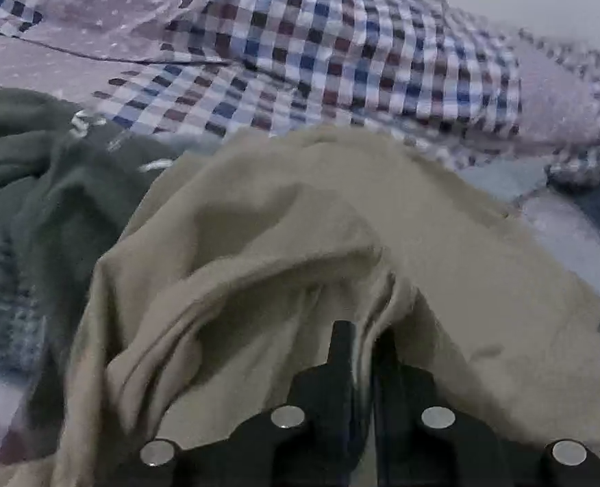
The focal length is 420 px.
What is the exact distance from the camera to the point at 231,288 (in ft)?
0.535

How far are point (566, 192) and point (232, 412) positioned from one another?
3.569 ft

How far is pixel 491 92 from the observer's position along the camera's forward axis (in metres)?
0.699

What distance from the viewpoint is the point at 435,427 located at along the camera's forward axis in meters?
0.075

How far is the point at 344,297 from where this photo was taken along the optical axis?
0.199m

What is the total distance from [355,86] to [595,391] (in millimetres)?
582

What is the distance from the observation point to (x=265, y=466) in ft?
0.225

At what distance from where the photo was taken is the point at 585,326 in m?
0.406

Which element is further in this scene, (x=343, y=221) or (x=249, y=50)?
(x=249, y=50)

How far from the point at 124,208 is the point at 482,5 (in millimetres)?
1225

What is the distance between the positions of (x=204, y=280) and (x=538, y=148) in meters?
0.844

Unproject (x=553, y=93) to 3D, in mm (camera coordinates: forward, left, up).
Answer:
(733, -525, 317)

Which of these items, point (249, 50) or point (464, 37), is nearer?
point (249, 50)

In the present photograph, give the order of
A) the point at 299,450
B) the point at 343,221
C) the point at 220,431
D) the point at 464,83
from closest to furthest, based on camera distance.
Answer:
the point at 299,450, the point at 220,431, the point at 343,221, the point at 464,83

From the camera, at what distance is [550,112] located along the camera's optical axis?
0.734 meters

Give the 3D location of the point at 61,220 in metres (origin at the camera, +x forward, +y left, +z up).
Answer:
(0.170, 0.109, 0.009)

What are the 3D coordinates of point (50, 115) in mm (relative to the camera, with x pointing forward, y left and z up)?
(192, 137, 66)

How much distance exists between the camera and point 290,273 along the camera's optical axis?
0.605 ft

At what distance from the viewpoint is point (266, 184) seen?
0.212 m

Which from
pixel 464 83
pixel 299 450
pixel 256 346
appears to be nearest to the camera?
pixel 299 450

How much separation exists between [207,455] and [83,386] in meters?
0.102

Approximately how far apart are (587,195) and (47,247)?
114.5 centimetres
